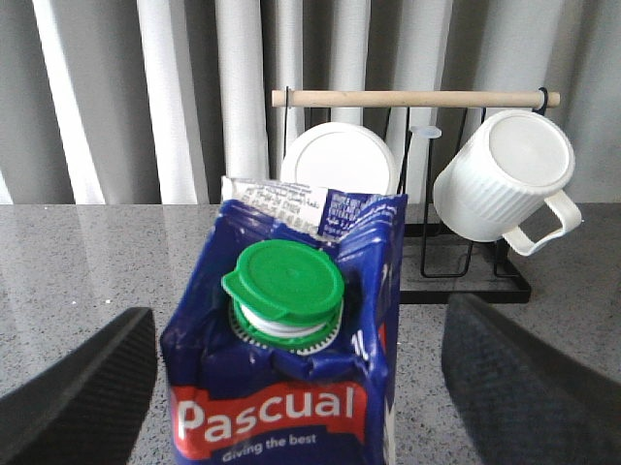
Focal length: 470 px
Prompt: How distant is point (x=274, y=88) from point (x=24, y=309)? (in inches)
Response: Point (x=274, y=88) lies at a distance from point (x=24, y=309) of about 13 inches.

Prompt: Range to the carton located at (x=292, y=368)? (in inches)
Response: The image puts the carton located at (x=292, y=368) at a depth of 5 inches.

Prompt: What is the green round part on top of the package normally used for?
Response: It is normally used to close the package and to be opened when the contents are poured.

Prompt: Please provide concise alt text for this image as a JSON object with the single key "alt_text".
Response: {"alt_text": "A blue and red Pascual carton with a green cap on a speckled counter, in front of a black rack holding white crockery."}

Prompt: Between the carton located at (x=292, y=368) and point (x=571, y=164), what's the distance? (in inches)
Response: The vector from the carton located at (x=292, y=368) to point (x=571, y=164) has a length of 13 inches.

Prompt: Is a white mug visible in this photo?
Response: Yes, one is visible.

